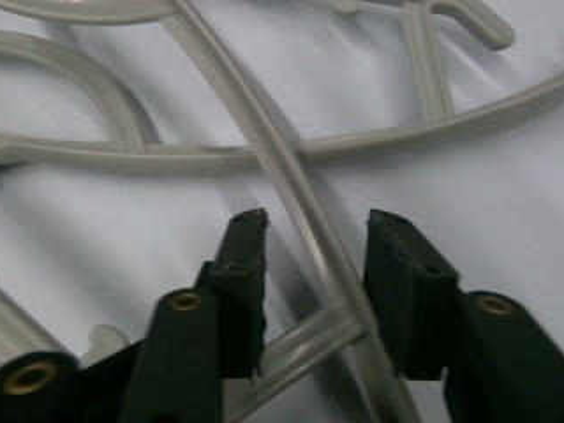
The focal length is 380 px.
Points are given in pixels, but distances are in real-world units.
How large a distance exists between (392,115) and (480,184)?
1.58 inches

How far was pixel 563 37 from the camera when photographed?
0.523ft

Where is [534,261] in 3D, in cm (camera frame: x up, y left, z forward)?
(-1.7, -8.4, 12.7)

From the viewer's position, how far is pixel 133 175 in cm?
13.5

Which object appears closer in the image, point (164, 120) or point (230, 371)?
point (230, 371)

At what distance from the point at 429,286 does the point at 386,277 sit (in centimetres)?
1.5

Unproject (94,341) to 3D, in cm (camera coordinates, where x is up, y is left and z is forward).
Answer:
(-4.0, 5.7, 11.6)

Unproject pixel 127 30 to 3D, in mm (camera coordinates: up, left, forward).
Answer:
(75, 64, 157)

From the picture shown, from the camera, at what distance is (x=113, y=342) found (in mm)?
111

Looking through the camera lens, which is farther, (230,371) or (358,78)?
(358,78)

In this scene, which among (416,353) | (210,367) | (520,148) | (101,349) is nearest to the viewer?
(210,367)

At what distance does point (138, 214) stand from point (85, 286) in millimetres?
28

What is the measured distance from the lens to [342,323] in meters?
0.092

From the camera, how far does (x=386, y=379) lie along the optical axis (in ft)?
0.288

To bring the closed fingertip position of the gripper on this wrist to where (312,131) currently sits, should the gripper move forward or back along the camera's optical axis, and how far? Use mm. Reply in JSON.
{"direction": "forward", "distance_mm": 30}

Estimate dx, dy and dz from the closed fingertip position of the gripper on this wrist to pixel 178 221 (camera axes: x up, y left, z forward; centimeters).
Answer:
(0.3, 4.3, 1.7)

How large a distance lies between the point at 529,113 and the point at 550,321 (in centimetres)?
7.4

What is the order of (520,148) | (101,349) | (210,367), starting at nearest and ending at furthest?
(210,367) < (101,349) < (520,148)

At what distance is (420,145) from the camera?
5.36 inches

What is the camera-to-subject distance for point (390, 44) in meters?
0.156

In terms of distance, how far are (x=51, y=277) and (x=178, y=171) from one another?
0.053m

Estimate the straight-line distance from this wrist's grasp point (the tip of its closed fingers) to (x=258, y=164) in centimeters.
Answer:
2.9

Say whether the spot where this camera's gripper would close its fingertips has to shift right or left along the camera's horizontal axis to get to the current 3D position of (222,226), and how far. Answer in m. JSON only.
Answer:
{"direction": "left", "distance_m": 0.028}

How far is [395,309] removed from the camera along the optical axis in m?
0.079

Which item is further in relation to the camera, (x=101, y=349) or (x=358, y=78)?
(x=358, y=78)

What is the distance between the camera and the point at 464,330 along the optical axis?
0.210 feet

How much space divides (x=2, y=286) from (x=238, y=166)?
0.086m
